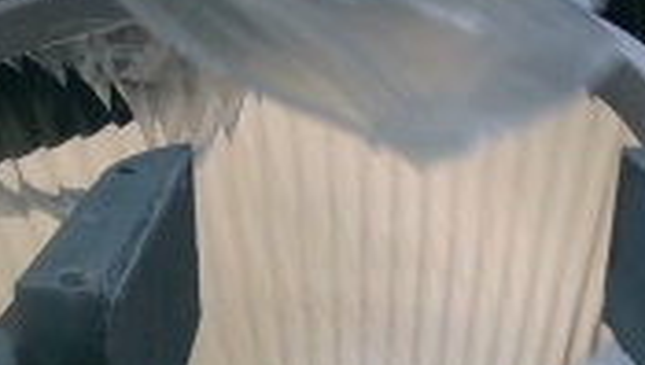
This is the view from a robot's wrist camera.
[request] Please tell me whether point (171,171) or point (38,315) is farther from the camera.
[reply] point (171,171)
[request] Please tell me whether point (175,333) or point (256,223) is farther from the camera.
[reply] point (256,223)
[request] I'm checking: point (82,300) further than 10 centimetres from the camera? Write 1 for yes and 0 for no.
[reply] 0
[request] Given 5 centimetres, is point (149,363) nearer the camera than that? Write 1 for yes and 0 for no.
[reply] 0
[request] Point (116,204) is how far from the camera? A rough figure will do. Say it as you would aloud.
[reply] nine centimetres
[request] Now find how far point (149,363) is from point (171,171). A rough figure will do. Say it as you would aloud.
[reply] two centimetres
